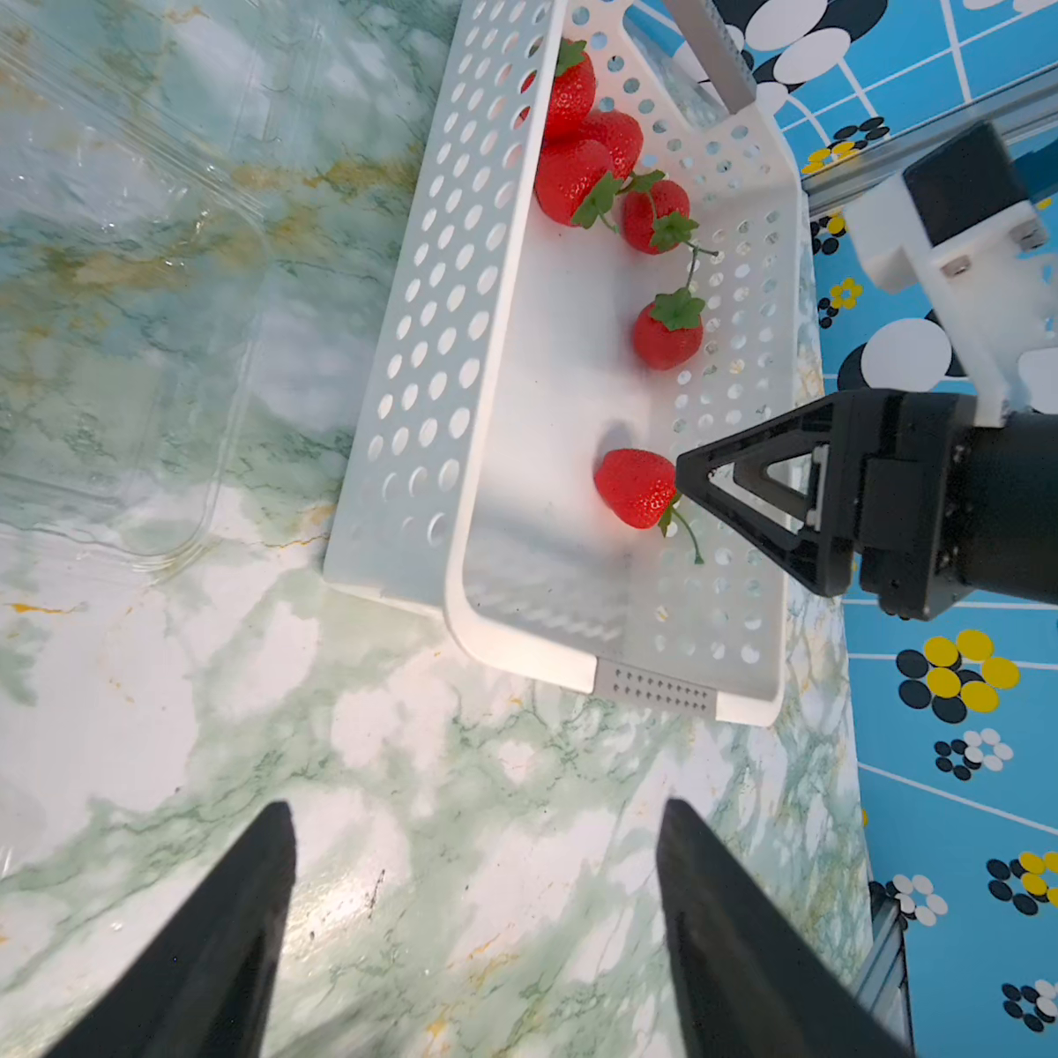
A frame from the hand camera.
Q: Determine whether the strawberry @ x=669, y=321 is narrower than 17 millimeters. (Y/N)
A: N
